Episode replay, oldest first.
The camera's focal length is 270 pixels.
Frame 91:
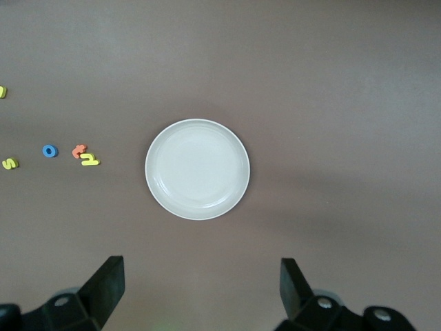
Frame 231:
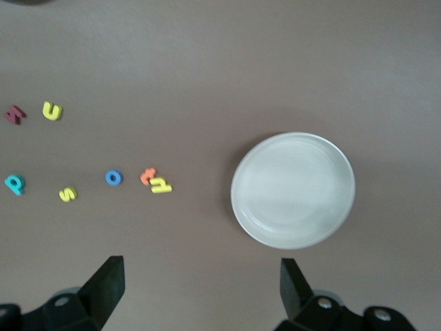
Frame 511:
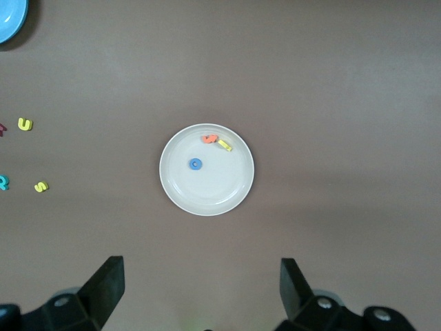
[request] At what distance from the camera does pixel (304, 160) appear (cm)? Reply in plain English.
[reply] The depth of pixel (304, 160) is 57.6 centimetres.
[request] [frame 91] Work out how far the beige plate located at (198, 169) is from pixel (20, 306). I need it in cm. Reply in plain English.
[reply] The straight-line distance between the beige plate located at (198, 169) and pixel (20, 306) is 53.4 centimetres.
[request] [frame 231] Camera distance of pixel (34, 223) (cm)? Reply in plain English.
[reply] Looking through the camera, pixel (34, 223) is about 47.5 centimetres away.
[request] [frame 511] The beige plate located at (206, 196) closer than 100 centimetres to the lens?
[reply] Yes
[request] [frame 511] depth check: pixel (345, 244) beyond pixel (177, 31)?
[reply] Yes
